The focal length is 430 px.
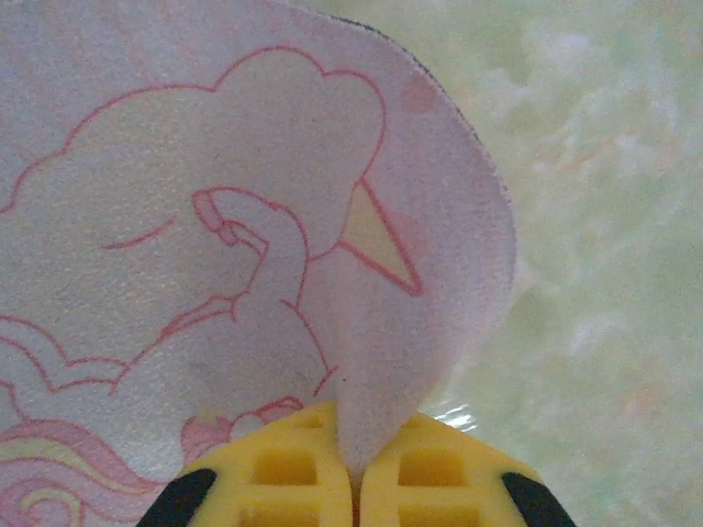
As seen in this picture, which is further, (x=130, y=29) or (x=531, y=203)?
(x=531, y=203)

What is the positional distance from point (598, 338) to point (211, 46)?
126 mm

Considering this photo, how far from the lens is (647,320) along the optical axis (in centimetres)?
13.0

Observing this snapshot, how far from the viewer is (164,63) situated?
0.084 meters

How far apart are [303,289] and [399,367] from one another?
0.099 ft

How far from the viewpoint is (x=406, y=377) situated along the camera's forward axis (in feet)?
0.246

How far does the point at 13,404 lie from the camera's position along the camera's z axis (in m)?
0.096

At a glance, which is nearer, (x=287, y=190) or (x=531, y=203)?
(x=287, y=190)

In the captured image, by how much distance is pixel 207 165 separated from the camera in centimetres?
8.9

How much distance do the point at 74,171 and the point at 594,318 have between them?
137mm

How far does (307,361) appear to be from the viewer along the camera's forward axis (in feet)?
0.338

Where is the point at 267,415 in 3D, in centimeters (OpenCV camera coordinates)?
(-2.1, 3.8, 10.6)

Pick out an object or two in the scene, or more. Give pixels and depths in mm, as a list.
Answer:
- pink coaster (220, 221): 92 mm

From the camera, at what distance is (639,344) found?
0.429 ft

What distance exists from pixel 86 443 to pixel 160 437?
17 mm

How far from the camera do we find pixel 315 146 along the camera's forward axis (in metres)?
0.085

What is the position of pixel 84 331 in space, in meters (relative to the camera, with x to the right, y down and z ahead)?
(-0.061, 0.016, 0.098)
